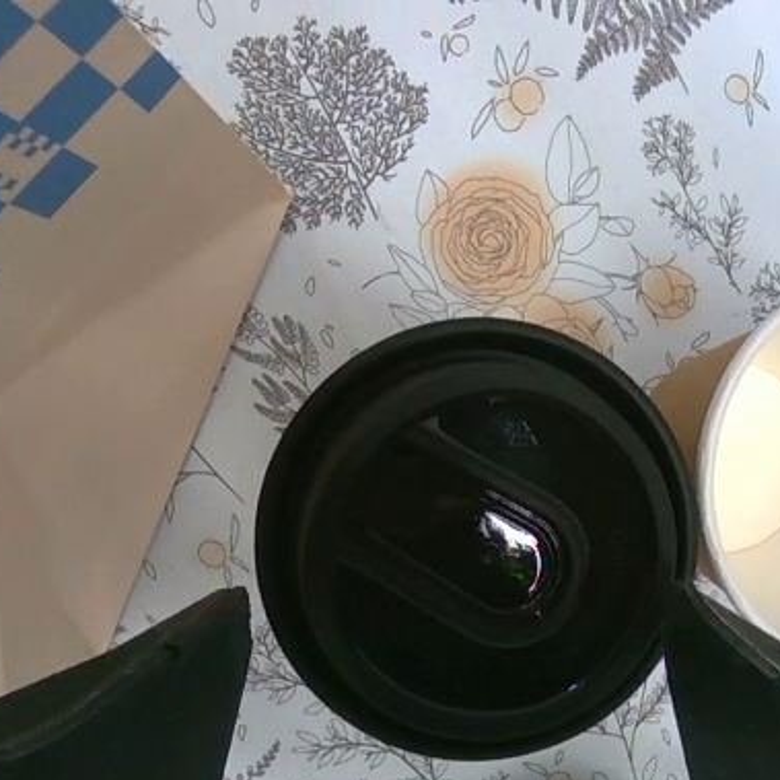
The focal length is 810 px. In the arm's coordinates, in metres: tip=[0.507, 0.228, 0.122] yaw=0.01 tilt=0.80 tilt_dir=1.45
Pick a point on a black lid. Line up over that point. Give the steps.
Black lid: pixel (474, 540)
Spot straight below the gripper: (454, 603)
Error right in the image: about 0.004 m
Error up in the image: about 0.012 m
Image right, in the arm's axes = (cos(yaw), sin(yaw)) = (cos(0.01), sin(0.01)) = (1.000, 0.010)
Image up, in the arm's axes = (-sin(yaw), cos(yaw)) = (-0.010, 1.000)
Move = error right * image right + error up * image up = 0.004 * (1.000, 0.010) + 0.012 * (-0.010, 1.000) = (0.004, 0.012) m
Goal = tip + move = (0.507, 0.228) + (0.004, 0.012) = (0.511, 0.240) m
Distance to move = sqrt(0.004^2 + 0.012^2) = 0.013 m
Lined up before moving (within 0.02 m)? 0.013 < 0.02, so yes
